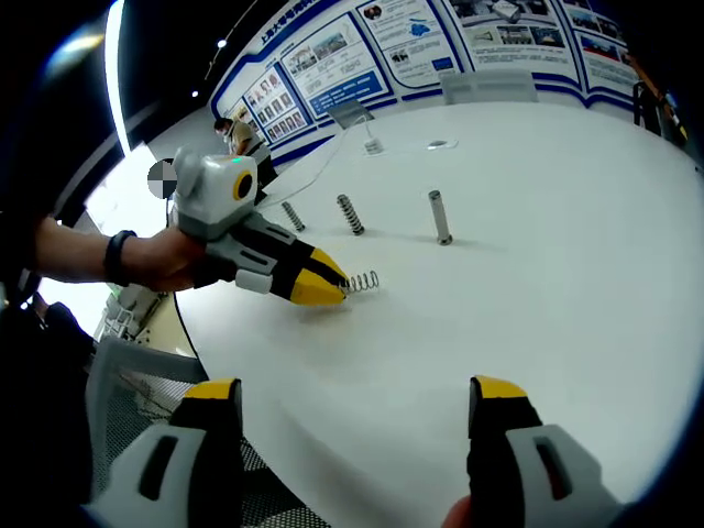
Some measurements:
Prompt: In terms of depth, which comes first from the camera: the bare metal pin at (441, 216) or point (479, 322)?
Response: Point (479, 322).

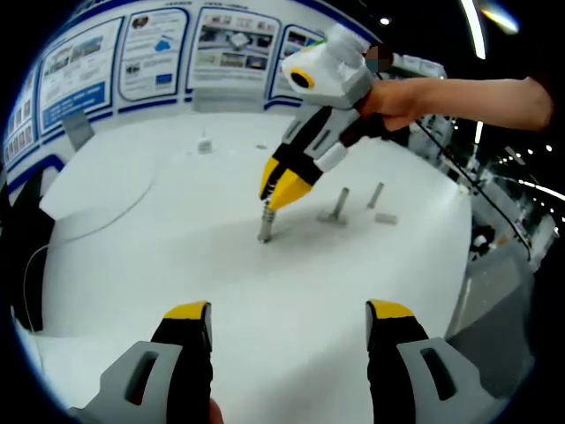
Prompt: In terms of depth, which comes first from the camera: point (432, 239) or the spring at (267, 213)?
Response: The spring at (267, 213).

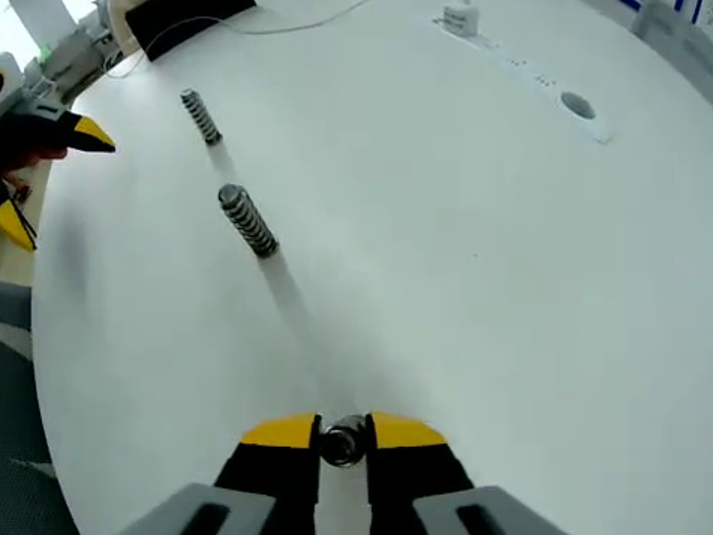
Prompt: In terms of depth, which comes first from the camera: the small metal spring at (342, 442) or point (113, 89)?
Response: The small metal spring at (342, 442).

